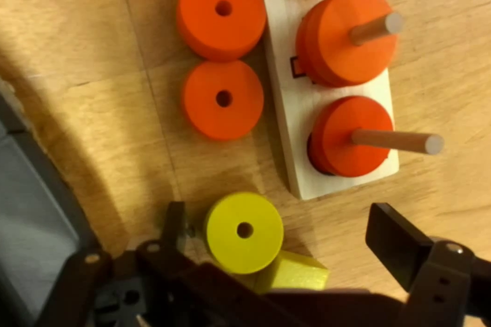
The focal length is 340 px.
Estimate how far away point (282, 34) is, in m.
0.15
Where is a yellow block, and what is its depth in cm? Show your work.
Position in the image: (242, 222)
Edges: (231, 193), (257, 271)
Size in pixels = √((257 − 231)² + (271 − 193)²) = 82 px
Real size ≈ 3.6 cm
Distance from the camera = focal length × real size ÷ size in pixels = 340 × 3.6 ÷ 82 = 14.9 cm
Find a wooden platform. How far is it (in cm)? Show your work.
Position in the image: (302, 98)
Edges: (274, 101), (388, 81)
Size in pixels = √((388 − 274)² + (101 − 81)²) = 116 px
Real size ≈ 5.5 cm
Distance from the camera = focal length × real size ÷ size in pixels = 340 × 5.5 ÷ 116 = 16.1 cm
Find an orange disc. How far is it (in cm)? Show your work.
Position in the image: (222, 92)
Edges: (182, 101), (263, 99)
Size in pixels = √((263 − 182)² + (101 − 99)²) = 81 px
Real size ≈ 3.6 cm
Distance from the camera = focal length × real size ÷ size in pixels = 340 × 3.6 ÷ 81 = 15.1 cm
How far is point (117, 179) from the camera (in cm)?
15.5
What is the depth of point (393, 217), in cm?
14.0
